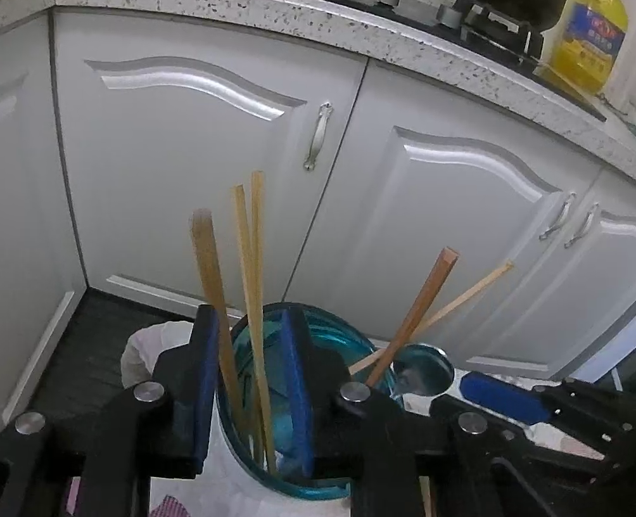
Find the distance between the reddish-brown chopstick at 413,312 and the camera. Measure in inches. 9.3 inches.
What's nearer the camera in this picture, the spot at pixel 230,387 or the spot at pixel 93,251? Looks like the spot at pixel 230,387.
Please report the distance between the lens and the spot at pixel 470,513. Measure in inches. That's 2.2 inches.
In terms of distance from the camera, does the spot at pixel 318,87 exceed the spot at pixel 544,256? No.
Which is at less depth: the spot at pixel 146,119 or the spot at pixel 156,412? That's the spot at pixel 156,412.
